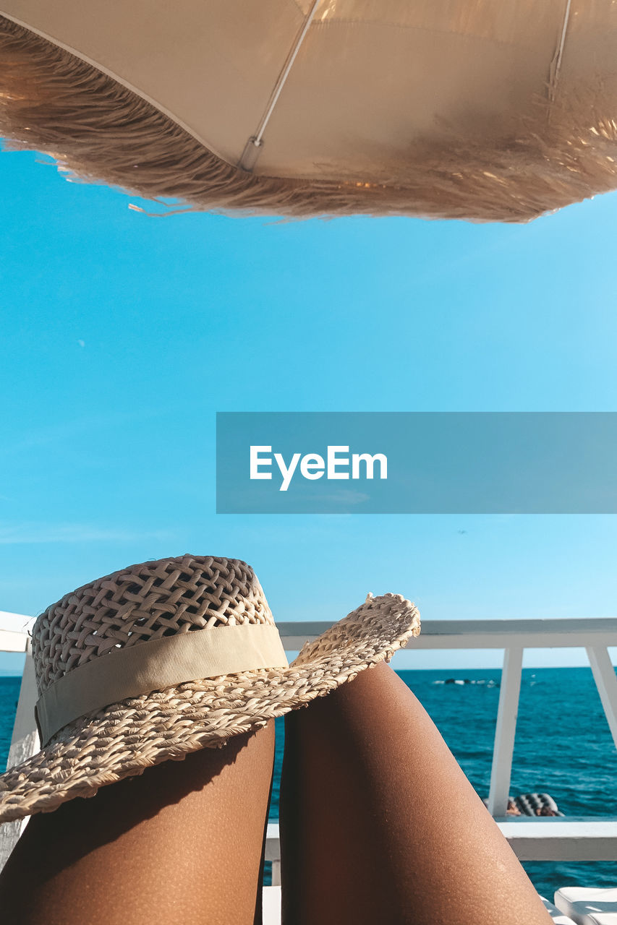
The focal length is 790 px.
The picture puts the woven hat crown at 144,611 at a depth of fifty-seven centimetres.
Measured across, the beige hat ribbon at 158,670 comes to three centimetres.
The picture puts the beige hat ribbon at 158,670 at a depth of fifty-four centimetres.
